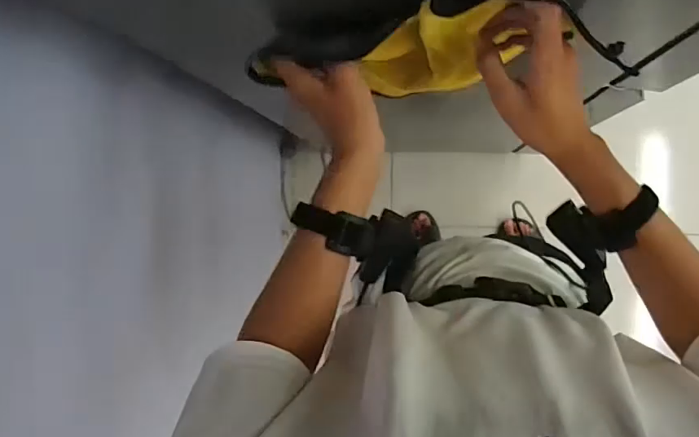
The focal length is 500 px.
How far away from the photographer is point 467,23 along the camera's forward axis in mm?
372

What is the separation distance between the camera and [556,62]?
33.8cm

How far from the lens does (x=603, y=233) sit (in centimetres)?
38.2

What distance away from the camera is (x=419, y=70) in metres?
0.439

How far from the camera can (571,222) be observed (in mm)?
407

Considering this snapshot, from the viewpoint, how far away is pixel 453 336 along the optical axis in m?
0.382

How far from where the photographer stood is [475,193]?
1.620m

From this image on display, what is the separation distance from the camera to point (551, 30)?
0.326 metres

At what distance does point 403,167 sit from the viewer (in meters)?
1.543
